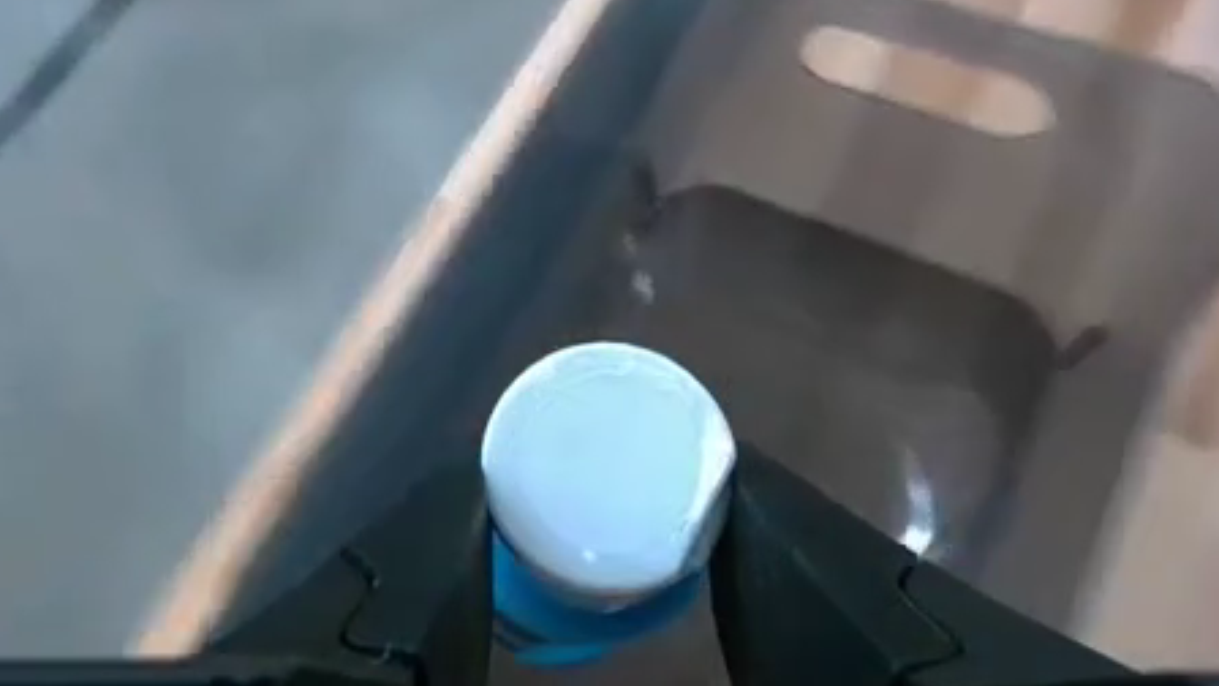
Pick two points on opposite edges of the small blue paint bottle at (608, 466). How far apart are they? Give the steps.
Actual span ≈ 3.4 cm
Opposite edges: (597, 345), (625, 641)
Apparent span = √((625 − 597)² + (641 − 345)²) = 297 px
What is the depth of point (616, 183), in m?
0.27
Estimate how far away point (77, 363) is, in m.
1.29
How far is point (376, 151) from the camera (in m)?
1.36
